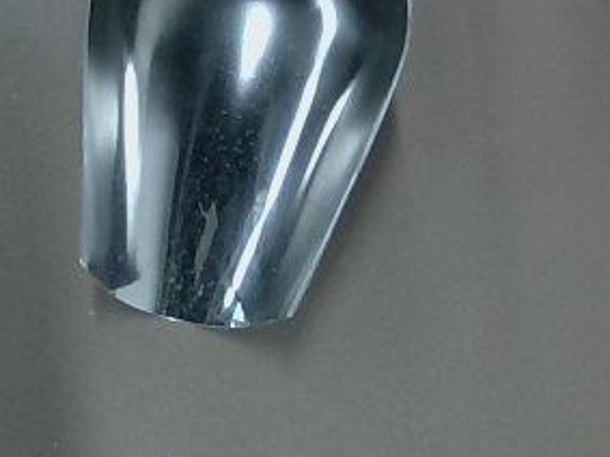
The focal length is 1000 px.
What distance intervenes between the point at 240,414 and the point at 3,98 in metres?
0.13

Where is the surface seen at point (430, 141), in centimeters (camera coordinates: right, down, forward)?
(4.2, -3.0, 34.2)

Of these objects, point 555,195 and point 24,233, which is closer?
point 24,233

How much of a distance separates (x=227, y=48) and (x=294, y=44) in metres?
0.02

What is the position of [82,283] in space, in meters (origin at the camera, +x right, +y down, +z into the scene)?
(-0.074, 0.019, 0.329)

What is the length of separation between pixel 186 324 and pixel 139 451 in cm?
4.5

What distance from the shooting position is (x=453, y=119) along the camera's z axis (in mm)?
343

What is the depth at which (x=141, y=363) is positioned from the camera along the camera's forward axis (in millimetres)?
331

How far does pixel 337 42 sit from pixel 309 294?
8.5cm

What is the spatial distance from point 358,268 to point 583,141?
87mm

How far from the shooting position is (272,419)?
0.34 meters

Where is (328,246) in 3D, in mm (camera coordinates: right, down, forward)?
(8, 6, 338)

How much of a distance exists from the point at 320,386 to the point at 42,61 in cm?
14.3

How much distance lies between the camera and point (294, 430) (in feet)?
1.11

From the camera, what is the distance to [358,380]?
339mm

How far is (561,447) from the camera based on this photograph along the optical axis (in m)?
0.35

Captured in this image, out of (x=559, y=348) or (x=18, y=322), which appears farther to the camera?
(x=559, y=348)

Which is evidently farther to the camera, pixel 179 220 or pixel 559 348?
pixel 559 348

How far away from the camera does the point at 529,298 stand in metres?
0.35

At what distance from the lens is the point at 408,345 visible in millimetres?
341

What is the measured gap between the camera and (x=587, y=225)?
0.35 m
